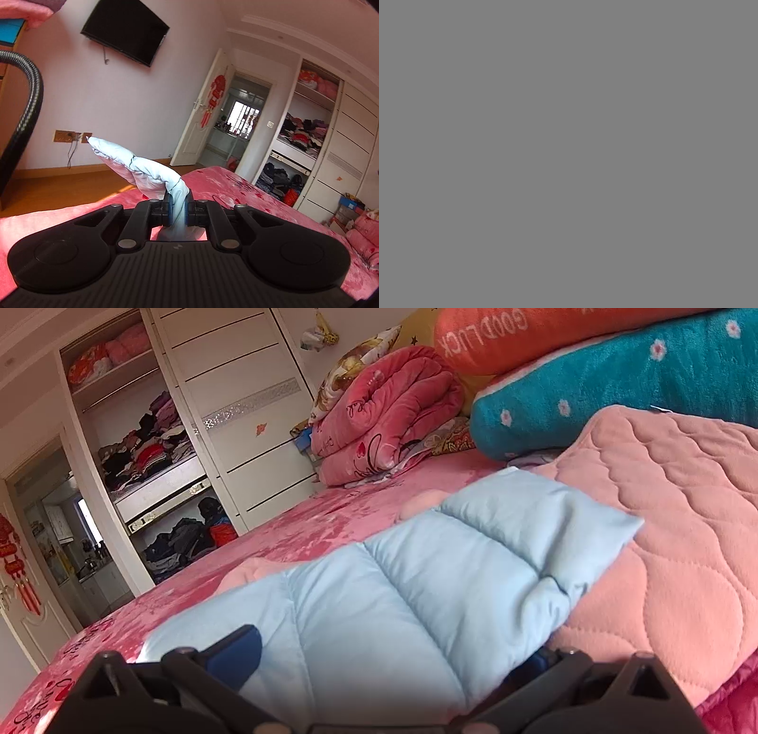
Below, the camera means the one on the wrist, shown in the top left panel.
**Question:** what is distance of the doorway @ column 239, row 133 to the camera
(in meters) Number only.
**Answer:** 3.21

**Question:** Based on this photo, what's the distance between pixel column 202, row 106 and the wall TV @ column 125, row 31? (in meters) Number only.
**Answer:** 1.56

**Question:** Between pixel column 190, row 23 and the doorway @ column 239, row 133, how far is it? (in meters) Number only.
**Answer:** 2.26

**Question:** In this image, is the open wardrobe @ column 303, row 142 over 3 m away from the camera?
**Answer:** No

**Question:** Depth to the wall TV @ column 125, row 31, please. (in meters) Number only.
**Answer:** 0.90

**Question:** Compute the depth of pixel column 315, row 74 in camera coordinates. (in meters) Number only.
**Answer:** 1.75

**Question:** At what distance from the camera does pixel column 147, row 3 appear? (in meters) Number only.
**Answer:** 0.93

**Question:** Is the separation between pixel column 202, row 106 and the camera under 1.1 m?
**Answer:** No

